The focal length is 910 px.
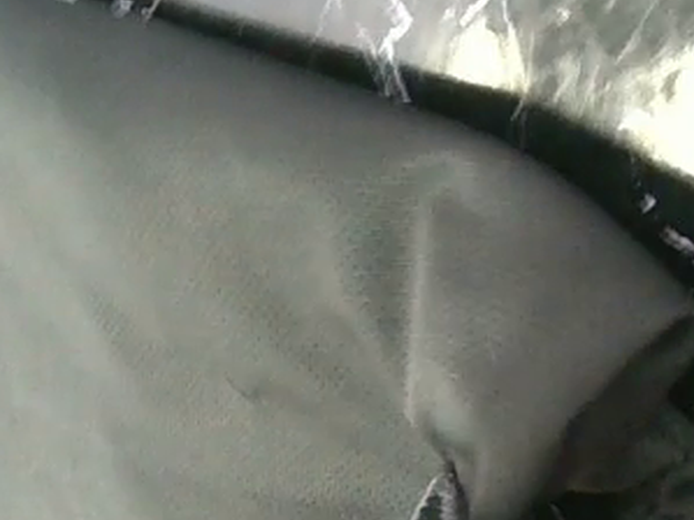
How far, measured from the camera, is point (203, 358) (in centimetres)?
17.1

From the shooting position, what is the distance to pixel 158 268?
0.170 m

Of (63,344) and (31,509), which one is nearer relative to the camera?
(63,344)

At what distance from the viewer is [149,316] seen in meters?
0.177

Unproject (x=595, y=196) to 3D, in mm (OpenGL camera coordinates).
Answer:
(33, 9, -120)

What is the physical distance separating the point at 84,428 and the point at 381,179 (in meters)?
0.111

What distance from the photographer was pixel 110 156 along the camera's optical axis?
0.549 ft

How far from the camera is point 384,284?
132 millimetres

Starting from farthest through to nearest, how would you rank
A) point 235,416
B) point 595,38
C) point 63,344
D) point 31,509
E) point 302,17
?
point 31,509
point 63,344
point 235,416
point 302,17
point 595,38

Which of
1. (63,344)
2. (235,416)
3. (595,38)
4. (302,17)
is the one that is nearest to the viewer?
(595,38)

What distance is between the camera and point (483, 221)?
11.9 cm

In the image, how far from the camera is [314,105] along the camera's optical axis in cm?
14.2

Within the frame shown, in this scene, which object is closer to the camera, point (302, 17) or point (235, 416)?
point (302, 17)

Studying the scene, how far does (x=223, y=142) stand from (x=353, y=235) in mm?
29

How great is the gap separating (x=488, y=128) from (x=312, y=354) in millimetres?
47

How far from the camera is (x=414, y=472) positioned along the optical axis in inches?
5.60

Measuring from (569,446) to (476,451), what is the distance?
1.2cm

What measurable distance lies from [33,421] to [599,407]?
15.5cm

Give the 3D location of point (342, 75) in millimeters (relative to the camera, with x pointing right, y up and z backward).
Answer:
(0, 28, -146)

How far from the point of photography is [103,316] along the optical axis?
18.9 cm

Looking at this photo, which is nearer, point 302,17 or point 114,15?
point 302,17

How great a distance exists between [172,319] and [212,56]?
0.047 metres

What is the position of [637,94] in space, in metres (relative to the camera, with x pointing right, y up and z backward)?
(0.036, 0.021, -0.112)
